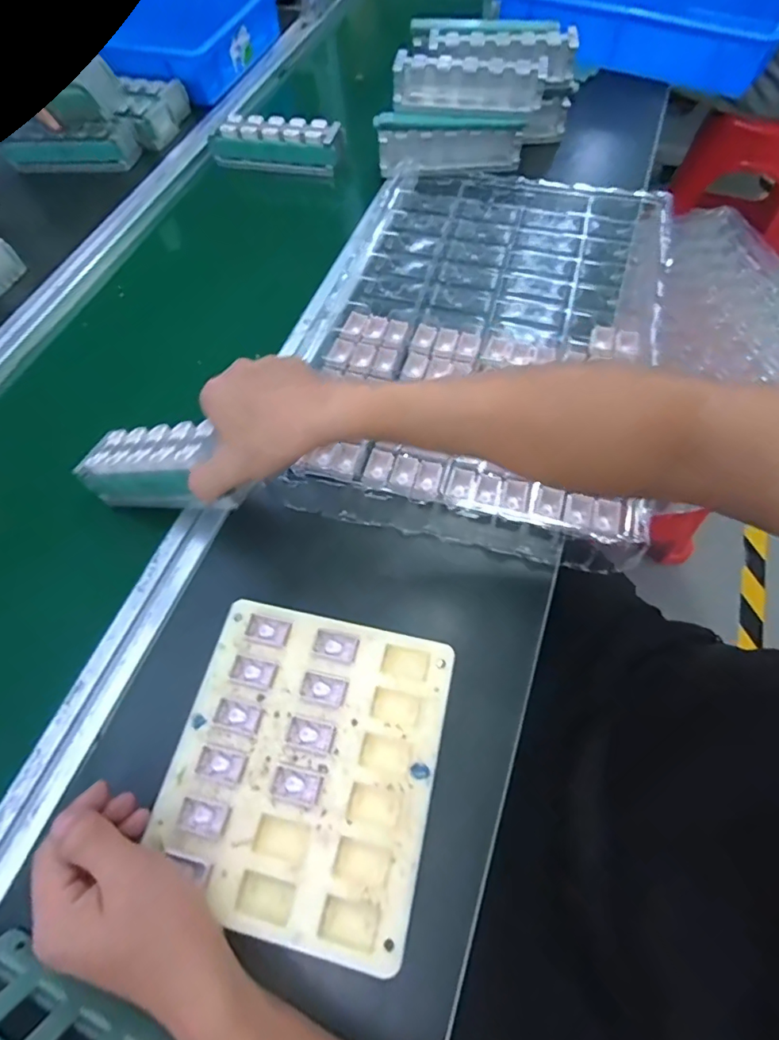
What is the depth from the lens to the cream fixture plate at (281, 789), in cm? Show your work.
Edges: (336, 620), (262, 942)
True span parallel to the image plane ≈ 23.0 cm
Span in the image = √((336 - 262)² + (942 - 620)²) = 330 px
Focal length ≈ 500 px
Distance from the camera = focal length × true span / span in the image = 500 × 23.0 / 330 = 34.8 cm
